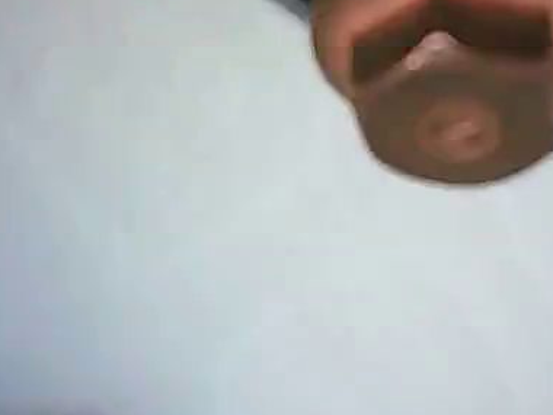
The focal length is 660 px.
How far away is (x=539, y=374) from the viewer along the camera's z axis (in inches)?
10.34

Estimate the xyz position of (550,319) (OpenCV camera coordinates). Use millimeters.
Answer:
(106, 43, 261)

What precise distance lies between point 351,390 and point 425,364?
0.032m

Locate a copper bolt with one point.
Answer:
[453,56]

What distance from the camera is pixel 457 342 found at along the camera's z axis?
0.876 feet

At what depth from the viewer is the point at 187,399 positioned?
284 mm

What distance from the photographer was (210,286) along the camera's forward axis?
0.280m

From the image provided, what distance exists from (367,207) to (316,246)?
0.087 feet

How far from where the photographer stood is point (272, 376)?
0.278m

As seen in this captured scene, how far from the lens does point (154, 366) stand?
0.285 m

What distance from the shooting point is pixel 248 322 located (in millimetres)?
279

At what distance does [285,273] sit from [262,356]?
3.6 cm

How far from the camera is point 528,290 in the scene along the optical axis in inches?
10.33

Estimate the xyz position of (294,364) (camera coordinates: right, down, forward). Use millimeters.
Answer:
(7, 65, 277)

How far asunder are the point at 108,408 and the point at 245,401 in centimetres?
6.0
